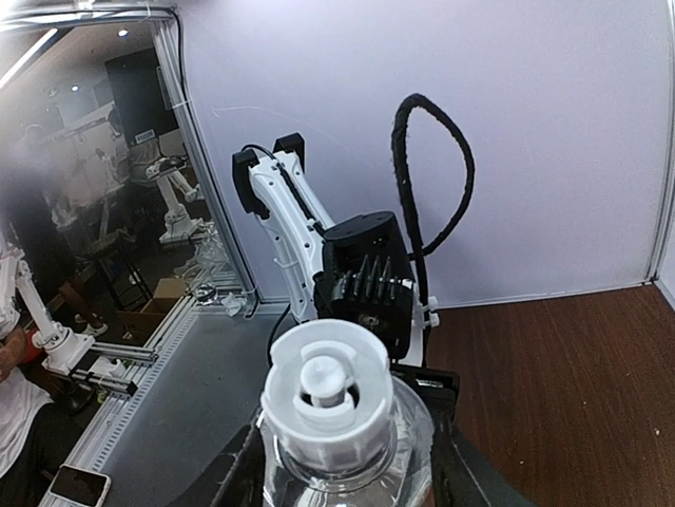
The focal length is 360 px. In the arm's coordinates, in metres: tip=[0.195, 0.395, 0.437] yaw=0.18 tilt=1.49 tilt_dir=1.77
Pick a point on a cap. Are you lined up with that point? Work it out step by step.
Cap: pixel (328, 399)
Spot straight below the gripper: (348, 443)
Error right in the picture ≈ 0.001 m
Error up in the picture ≈ -0.006 m, ignoring height (the point only appears above the landing spot because of the viewpoint)
Picture right, in the arm's axes = (cos(yaw), sin(yaw)) = (cos(0.18), sin(0.18)) = (0.984, 0.179)
Picture up, in the arm's axes = (-sin(yaw), cos(yaw)) = (-0.179, 0.984)
Move = error right × picture right + error up × picture up = 0.001 × (0.984, 0.179) + (-0.006) × (-0.179, 0.984) = (0.002, -0.006) m
New position = tip + move = (0.195, 0.395) + (0.002, -0.006) = (0.197, 0.389) m
Distance to move = √(0.002² + (-0.006)²) = 0.006 m
Lined up (within 0.02 m)? 0.006 < 0.02, so yes
